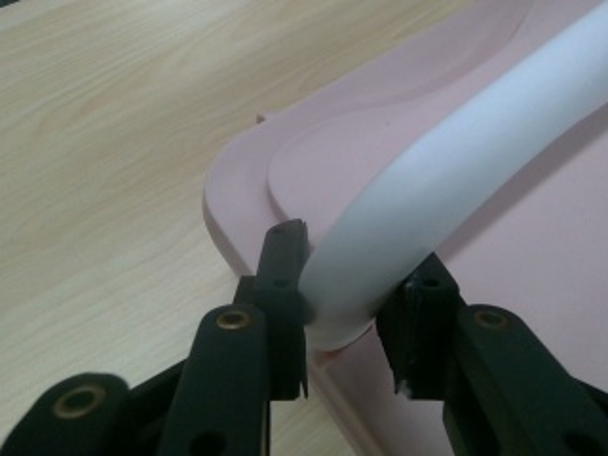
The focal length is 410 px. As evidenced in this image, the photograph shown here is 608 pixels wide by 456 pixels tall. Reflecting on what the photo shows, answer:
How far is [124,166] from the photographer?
29.5cm

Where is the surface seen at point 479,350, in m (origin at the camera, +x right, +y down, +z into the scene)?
(0.027, 0.019, 0.063)

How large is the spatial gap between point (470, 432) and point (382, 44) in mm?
341

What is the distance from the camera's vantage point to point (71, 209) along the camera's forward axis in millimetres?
282

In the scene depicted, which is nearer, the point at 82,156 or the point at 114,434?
the point at 114,434

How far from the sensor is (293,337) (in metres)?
0.078

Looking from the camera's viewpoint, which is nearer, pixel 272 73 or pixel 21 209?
pixel 21 209

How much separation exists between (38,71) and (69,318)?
187 millimetres

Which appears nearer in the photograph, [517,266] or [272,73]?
[517,266]

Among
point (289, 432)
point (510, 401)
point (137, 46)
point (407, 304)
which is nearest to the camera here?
point (510, 401)

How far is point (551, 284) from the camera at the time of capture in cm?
12.8

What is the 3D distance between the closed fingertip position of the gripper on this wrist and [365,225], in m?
0.036

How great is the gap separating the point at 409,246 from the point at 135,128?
27.9 centimetres

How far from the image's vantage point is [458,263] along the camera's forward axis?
0.129 metres

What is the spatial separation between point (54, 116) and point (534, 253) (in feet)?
1.045

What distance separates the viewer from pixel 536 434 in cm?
4.8

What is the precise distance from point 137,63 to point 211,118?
2.91 inches

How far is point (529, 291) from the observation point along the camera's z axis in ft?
0.412

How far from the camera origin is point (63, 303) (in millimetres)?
266

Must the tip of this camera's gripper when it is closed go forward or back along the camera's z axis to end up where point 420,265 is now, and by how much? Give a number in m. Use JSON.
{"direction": "back", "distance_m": 0.031}

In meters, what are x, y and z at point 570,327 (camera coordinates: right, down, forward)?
(0.078, 0.029, 0.120)

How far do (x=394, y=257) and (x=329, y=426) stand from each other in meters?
0.221

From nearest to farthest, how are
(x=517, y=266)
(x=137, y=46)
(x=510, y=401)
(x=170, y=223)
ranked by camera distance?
(x=510, y=401) → (x=517, y=266) → (x=170, y=223) → (x=137, y=46)

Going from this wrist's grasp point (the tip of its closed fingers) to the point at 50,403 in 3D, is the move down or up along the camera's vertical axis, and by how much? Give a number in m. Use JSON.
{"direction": "down", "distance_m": 0.017}

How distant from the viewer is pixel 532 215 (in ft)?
0.462

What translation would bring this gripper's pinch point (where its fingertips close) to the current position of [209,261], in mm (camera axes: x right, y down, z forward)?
(-73, 15, 171)

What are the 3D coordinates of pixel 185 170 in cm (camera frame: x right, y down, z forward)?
(-8.7, -4.2, 30.0)
